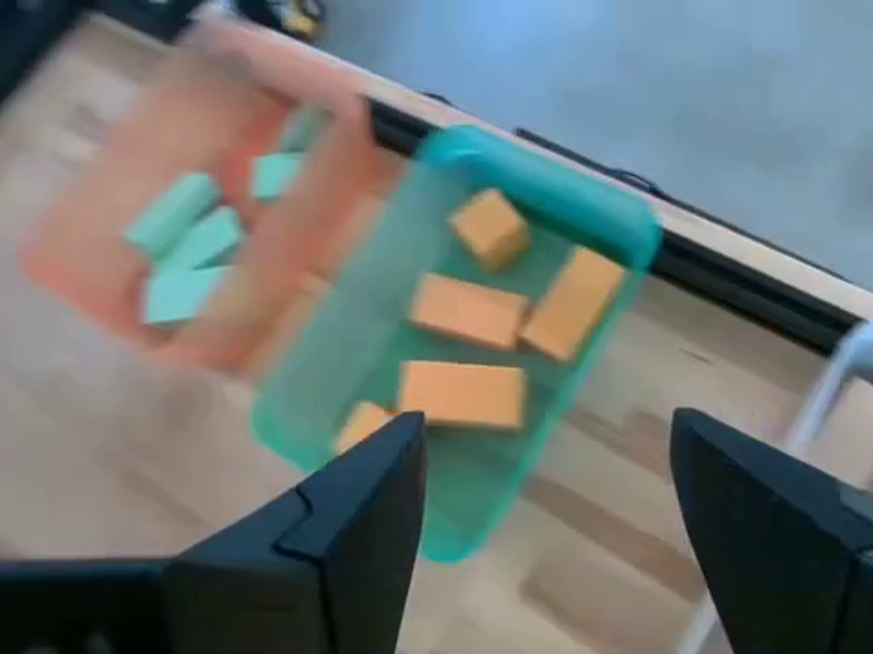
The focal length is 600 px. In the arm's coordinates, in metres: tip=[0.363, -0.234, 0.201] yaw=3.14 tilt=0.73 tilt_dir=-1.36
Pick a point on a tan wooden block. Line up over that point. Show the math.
Tan wooden block: at (469, 395)
Going straight down, the gripper lands at: (596, 507)
Offset right in the picture ≈ -0.059 m
Offset up in the picture ≈ 0.053 m
Picture right, in the arm's axes = (cos(yaw), sin(yaw)) = (cos(3.14), sin(3.14)) = (-1.000, 0.002)
Picture up, in the arm's axes = (-sin(yaw), cos(yaw)) = (-0.002, -1.000)
Move = offset right × picture right + offset up × picture up = -0.059 × (-1.000, 0.002) + 0.053 × (-0.002, -1.000) = (0.059, -0.053) m
Goal = tip + move = (0.363, -0.234) + (0.059, -0.053) = (0.422, -0.287) m
Length of the move = √(0.059² + (-0.053)²) = 0.079 m
Already lined up (within 0.02 m)? 0.079 ≥ 0.02, so no
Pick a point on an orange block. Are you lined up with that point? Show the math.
Orange block: at (469, 311)
Going straight down, the gripper lands at: (596, 507)
Offset right in the picture ≈ -0.061 m
Offset up in the picture ≈ 0.101 m
Picture right, in the arm's axes = (cos(yaw), sin(yaw)) = (cos(3.14), sin(3.14)) = (-1.000, 0.002)
Picture up, in the arm's axes = (-sin(yaw), cos(yaw)) = (-0.002, -1.000)
Move = offset right × picture right + offset up × picture up = -0.061 × (-1.000, 0.002) + 0.101 × (-0.002, -1.000) = (0.061, -0.101) m
Goal = tip + move = (0.363, -0.234) + (0.061, -0.101) = (0.424, -0.335) m
Length of the move = √(0.061² + (-0.101)²) = 0.118 m
Lined up (within 0.02 m)? 0.118 ≥ 0.02, so no
